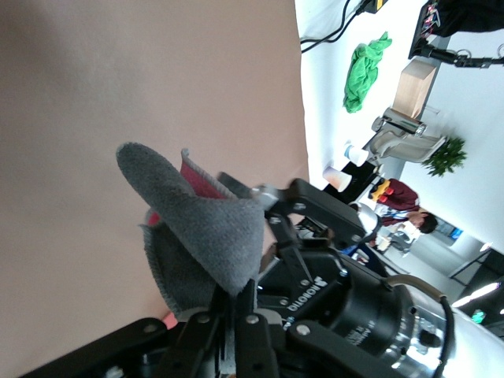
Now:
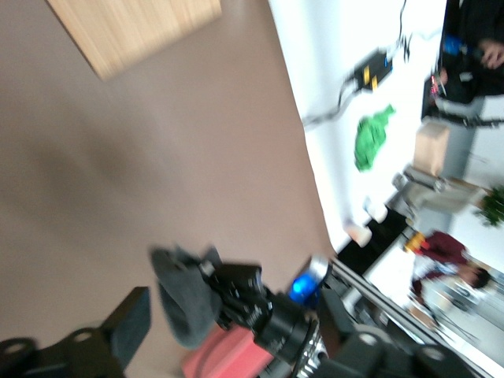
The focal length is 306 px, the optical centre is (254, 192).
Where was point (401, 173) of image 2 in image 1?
[381, 117]
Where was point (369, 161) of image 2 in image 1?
[360, 99]
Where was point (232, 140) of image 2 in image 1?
[219, 55]
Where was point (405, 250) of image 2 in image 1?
[371, 197]
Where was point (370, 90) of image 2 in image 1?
[374, 8]
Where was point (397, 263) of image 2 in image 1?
hidden
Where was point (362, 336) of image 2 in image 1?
on the gripper
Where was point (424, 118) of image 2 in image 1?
[411, 55]
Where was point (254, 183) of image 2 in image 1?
[241, 116]
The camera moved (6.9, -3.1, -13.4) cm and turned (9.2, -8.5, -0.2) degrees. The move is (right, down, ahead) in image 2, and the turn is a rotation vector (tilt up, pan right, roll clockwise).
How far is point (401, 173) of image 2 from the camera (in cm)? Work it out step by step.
Match in image 1: (381, 117)
Lens distortion: small
With the camera's turn undone = (381, 117) rotated by (-9.2, 8.5, 0.2) degrees = (434, 164)
Shift in x = 434 - 401 = 33 px
Pixels from centre = 434 - 254 = 180 px
Depth = (focal length * move right - pixels from centre * move ahead) / shift = (306 * 6.9 - 180 * (-13.4)) / 33 = (2111.4 - (-2412)) / 33 = 4523.4 / 33 = 137.1 cm
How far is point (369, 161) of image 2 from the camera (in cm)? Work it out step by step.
Match in image 1: (360, 99)
Lens distortion: small
With the camera's turn undone = (360, 99) rotated by (-9.2, 8.5, 0.2) degrees = (409, 147)
Shift in x = 409 - 369 = 40 px
Pixels from centre = 409 - 254 = 155 px
Depth = (focal length * move right - pixels from centre * move ahead) / shift = (306 * 6.9 - 155 * (-13.4)) / 40 = (2111.4 - (-2077)) / 40 = 4188.4 / 40 = 104.7 cm
